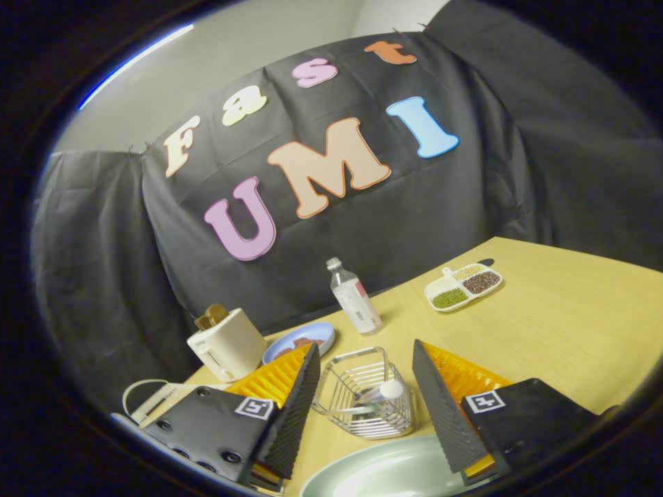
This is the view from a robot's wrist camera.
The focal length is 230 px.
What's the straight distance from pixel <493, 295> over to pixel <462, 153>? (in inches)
23 inches
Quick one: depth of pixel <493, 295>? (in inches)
13 inches
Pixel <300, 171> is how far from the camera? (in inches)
31 inches
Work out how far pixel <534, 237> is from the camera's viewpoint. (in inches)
22 inches
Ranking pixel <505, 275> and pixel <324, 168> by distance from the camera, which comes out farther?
pixel <324, 168>
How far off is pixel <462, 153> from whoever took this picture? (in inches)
25 inches
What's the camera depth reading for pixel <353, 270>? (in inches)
32 inches
